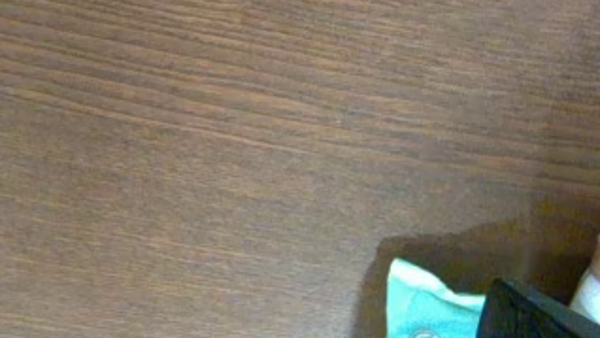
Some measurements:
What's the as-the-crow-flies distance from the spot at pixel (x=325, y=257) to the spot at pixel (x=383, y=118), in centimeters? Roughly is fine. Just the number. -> 7
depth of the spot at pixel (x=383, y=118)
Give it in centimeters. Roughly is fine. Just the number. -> 30
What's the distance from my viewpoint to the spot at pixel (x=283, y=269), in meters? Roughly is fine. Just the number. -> 0.30
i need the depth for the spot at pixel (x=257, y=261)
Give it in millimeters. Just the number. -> 300
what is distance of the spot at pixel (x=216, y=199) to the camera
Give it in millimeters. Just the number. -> 290
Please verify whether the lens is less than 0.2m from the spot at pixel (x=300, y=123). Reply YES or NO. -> NO
